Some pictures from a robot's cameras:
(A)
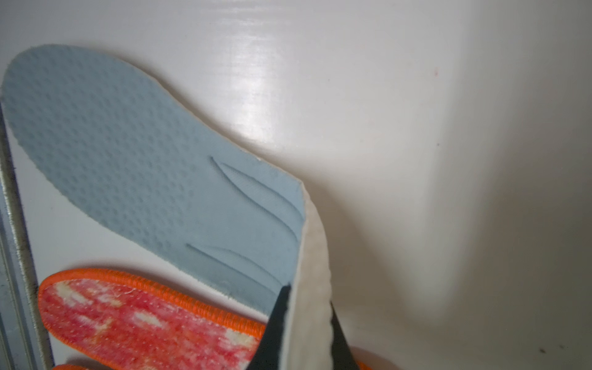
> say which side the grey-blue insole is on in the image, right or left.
left
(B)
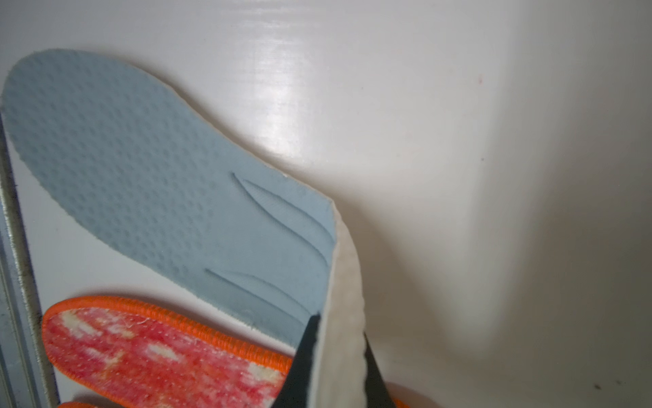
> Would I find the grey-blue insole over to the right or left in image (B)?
left
